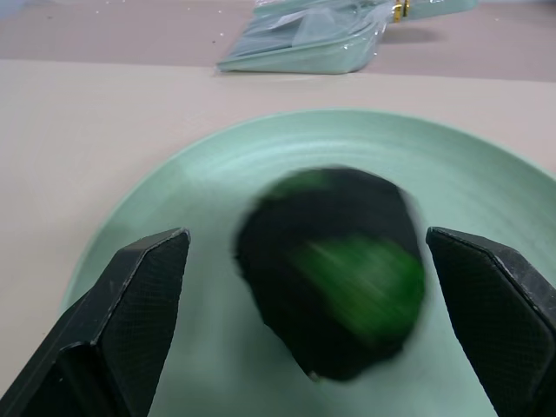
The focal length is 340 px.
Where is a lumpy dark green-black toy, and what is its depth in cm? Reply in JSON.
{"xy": [328, 256], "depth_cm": 8.4}
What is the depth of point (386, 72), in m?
0.25
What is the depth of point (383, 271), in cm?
8.2
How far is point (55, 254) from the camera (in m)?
0.14
